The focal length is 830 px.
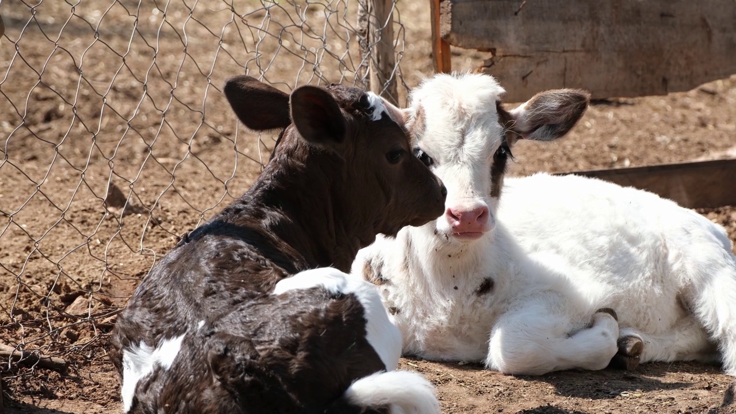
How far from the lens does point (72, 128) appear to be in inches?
320

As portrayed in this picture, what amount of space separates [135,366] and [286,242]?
0.93 meters

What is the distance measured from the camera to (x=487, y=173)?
4668 mm

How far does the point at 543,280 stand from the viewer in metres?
4.82

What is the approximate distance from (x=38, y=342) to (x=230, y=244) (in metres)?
1.78

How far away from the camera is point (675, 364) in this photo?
5027 millimetres

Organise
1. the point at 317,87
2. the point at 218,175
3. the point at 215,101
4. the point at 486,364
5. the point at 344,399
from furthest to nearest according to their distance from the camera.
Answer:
the point at 215,101 > the point at 218,175 > the point at 486,364 > the point at 317,87 > the point at 344,399

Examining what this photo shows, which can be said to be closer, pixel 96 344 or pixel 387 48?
pixel 96 344

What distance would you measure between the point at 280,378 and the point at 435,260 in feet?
6.68

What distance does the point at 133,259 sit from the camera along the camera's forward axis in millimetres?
5613

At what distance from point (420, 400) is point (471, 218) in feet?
4.90

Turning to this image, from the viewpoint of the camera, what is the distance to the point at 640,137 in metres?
9.23

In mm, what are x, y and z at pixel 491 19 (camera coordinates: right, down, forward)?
(912, -1383, 6129)

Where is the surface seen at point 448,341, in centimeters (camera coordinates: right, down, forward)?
(46, 77, 477)

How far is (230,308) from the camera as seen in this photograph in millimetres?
3139

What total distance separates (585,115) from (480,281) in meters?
5.82

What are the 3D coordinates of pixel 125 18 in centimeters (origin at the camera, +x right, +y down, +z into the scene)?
(-337, -262, 1154)

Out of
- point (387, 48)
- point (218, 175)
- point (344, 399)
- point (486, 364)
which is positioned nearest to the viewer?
point (344, 399)

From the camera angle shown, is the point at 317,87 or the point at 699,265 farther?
the point at 699,265

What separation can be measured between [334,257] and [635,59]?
366cm

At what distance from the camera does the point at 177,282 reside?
3369 mm

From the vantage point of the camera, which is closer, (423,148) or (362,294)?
(362,294)

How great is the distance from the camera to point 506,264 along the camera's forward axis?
15.9 feet
